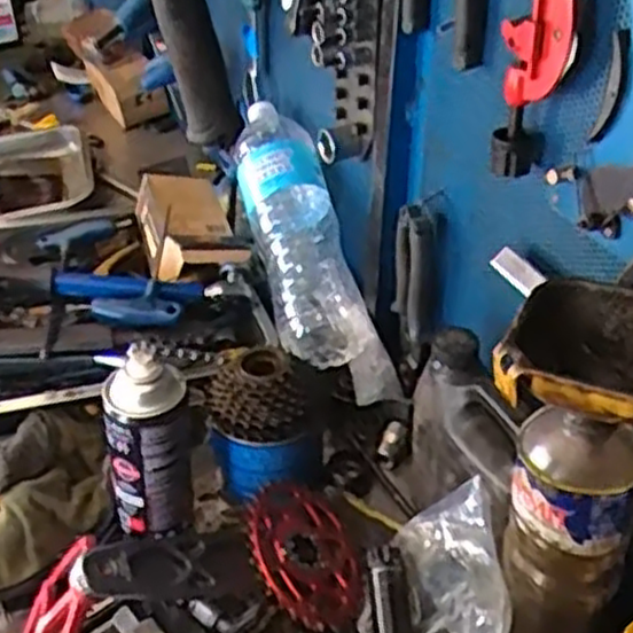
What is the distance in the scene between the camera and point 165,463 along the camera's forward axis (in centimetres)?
68.9

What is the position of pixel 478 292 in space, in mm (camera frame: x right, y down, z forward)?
(132, -19, 712)

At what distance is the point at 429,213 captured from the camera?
29.10 inches

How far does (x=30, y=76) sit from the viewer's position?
5.336 feet

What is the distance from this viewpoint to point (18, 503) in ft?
2.317

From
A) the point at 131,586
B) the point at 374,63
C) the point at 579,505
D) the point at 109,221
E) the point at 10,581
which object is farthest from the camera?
the point at 109,221

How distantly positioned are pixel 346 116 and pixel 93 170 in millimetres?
614

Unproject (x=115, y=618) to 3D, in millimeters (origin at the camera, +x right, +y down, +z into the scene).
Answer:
(-153, 230, 674)

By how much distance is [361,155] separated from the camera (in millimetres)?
853

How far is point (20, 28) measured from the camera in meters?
1.896

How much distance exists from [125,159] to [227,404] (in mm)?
769

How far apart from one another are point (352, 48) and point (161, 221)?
30.9 centimetres

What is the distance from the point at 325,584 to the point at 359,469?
0.137 metres

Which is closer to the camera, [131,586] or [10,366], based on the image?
[131,586]

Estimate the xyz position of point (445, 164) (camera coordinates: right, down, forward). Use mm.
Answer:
(109, -128, 728)

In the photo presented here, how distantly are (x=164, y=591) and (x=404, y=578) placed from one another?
0.586 feet

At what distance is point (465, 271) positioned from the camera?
2.370 ft

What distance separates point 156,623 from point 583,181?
43.7cm

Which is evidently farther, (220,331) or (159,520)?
(220,331)

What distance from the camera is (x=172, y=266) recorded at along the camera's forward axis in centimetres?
88.6

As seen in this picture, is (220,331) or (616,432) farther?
(220,331)

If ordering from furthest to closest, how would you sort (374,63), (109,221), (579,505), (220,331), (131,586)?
1. (109,221)
2. (220,331)
3. (374,63)
4. (131,586)
5. (579,505)

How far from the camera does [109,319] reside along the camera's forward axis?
0.837 meters
